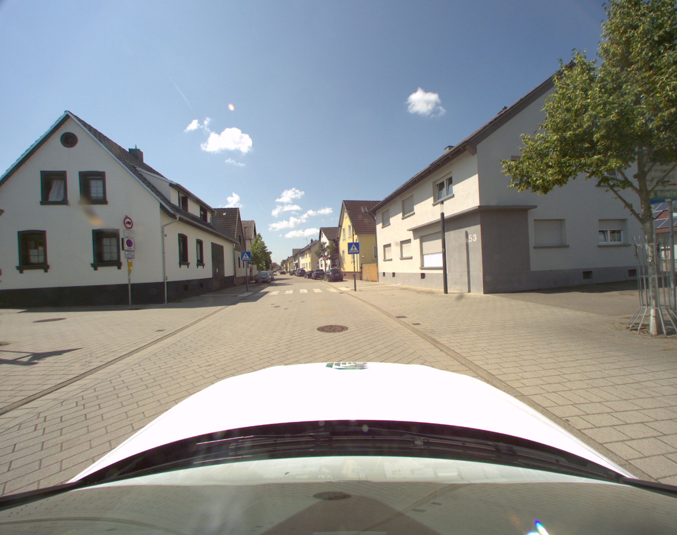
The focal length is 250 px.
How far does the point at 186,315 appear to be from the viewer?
370 inches

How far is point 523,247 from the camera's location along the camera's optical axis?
11528mm

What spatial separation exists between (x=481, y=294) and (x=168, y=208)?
1534 cm

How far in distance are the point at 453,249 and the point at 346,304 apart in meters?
6.61

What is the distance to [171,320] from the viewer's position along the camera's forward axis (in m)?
8.45

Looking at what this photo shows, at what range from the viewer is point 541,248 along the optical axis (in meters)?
11.7

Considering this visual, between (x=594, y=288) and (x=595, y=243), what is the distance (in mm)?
2933

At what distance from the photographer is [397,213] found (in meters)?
19.4

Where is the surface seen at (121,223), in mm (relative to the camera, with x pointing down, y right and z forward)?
(-2086, -10985, 12540)

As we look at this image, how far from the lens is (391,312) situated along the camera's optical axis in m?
8.12

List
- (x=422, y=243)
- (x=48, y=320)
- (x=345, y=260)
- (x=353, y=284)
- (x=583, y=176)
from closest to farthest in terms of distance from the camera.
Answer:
(x=583, y=176), (x=48, y=320), (x=422, y=243), (x=353, y=284), (x=345, y=260)

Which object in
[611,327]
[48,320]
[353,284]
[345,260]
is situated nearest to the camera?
[611,327]

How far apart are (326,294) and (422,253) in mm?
6670

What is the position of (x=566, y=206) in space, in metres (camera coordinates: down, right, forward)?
(-2.77, 10.58, 12.00)

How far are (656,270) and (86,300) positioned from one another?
19926mm

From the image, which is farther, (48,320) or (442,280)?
(442,280)

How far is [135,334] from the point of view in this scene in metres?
6.68

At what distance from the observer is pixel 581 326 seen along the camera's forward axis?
5.44 metres

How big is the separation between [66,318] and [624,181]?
16.7 m

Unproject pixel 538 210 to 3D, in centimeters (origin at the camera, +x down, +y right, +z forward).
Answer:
(-253, 904, 1175)

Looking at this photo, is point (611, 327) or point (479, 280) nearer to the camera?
point (611, 327)

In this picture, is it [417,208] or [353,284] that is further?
[353,284]

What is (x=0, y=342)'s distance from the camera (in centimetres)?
604
